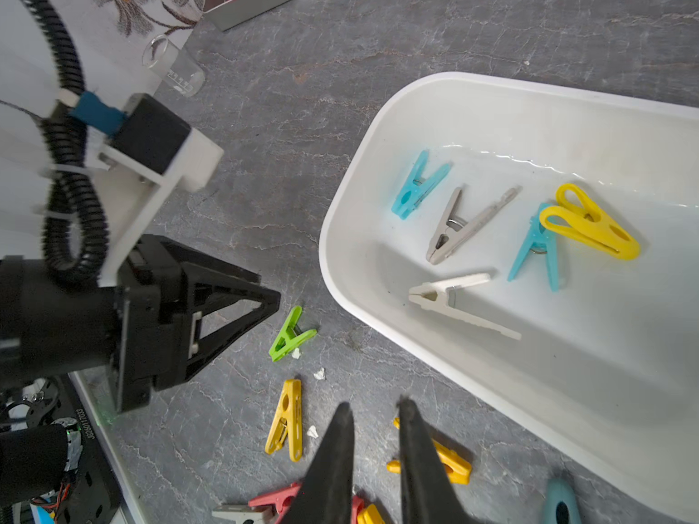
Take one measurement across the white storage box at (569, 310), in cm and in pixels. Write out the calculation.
Actual size ≈ 16.6 cm
Edge pixels: (548, 444), (604, 93)
Size in pixels = √((604 − 548)² + (444 − 93)²) = 355 px
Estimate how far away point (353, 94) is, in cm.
32.2
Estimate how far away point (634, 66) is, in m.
0.221
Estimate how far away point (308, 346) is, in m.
0.268
